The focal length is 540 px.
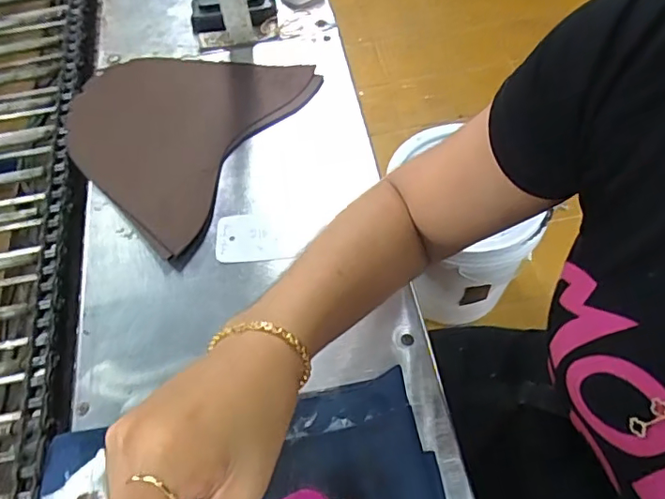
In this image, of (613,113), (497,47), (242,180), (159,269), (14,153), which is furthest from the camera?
(497,47)

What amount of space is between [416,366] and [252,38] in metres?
0.46

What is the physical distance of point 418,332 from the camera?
45.4 cm

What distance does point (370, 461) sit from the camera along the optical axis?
398mm

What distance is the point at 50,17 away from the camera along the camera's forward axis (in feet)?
2.38

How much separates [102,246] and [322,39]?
0.36 meters

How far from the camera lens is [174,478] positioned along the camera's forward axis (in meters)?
0.18

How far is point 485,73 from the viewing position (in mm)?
1693

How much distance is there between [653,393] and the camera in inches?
9.78

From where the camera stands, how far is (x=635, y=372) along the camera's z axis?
0.26m

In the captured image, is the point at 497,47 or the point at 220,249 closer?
the point at 220,249

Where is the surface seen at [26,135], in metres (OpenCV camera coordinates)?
(-0.351, -0.131, 0.621)

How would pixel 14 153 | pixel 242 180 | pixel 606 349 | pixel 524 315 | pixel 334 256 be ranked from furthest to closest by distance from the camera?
pixel 524 315 → pixel 14 153 → pixel 242 180 → pixel 334 256 → pixel 606 349

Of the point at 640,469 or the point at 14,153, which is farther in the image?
the point at 14,153

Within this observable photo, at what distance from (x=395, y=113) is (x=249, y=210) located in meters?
1.16

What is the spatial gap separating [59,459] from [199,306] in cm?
16.0

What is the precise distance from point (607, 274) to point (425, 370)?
20.0cm

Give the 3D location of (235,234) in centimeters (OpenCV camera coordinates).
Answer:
(-9.3, -1.5, 51.8)

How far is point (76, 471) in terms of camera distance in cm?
41.1

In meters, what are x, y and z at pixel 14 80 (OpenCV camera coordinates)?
(-0.399, -0.212, 0.680)

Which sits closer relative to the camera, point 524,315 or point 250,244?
point 250,244

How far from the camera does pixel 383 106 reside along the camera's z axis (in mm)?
1604

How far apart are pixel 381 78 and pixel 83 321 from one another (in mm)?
1397
